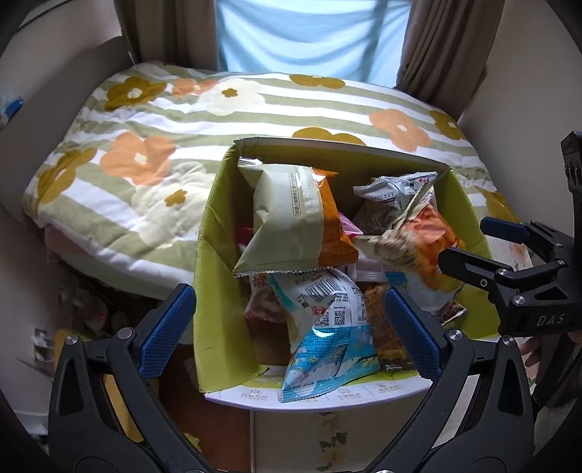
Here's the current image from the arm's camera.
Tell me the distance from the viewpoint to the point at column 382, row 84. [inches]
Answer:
46.9
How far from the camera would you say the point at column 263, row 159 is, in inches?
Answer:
10.3
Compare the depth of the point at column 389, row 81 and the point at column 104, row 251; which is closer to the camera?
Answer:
point at column 104, row 251
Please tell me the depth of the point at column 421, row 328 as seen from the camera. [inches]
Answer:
2.9
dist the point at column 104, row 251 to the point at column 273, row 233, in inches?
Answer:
20.1
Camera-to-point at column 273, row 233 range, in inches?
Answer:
6.4
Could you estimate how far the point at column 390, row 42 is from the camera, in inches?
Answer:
36.8
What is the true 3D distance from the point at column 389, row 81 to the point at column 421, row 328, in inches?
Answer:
60.1
